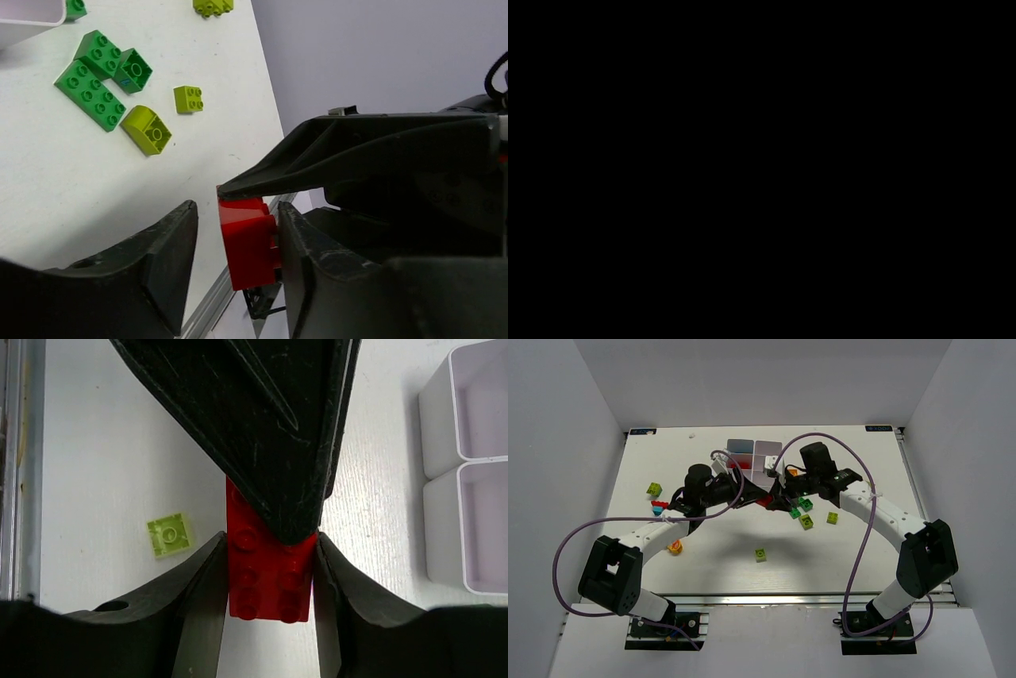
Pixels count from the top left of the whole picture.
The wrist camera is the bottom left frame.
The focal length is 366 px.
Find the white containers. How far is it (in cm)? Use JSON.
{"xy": [438, 411], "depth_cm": 30.6}
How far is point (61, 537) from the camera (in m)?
0.323
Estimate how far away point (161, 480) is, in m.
0.334
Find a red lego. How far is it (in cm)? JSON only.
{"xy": [269, 587], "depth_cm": 13.4}
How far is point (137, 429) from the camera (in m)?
0.342
